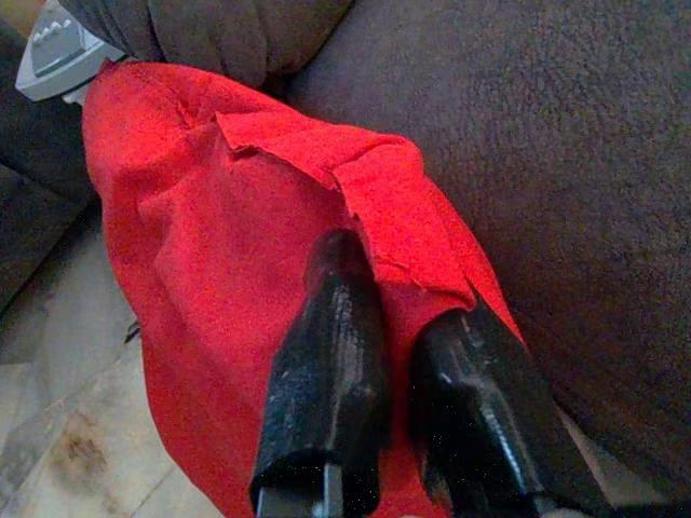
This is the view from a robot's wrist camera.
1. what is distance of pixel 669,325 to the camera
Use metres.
0.127 metres
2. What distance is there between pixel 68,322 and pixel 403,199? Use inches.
42.6 inches
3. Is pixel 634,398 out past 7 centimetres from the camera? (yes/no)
yes
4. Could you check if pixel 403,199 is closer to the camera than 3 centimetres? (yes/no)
no
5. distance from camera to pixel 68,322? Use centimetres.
95.1 centimetres
